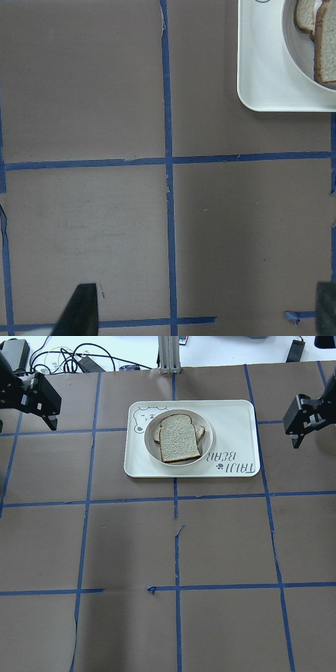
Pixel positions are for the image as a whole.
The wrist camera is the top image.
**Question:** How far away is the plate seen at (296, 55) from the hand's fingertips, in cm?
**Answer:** 44

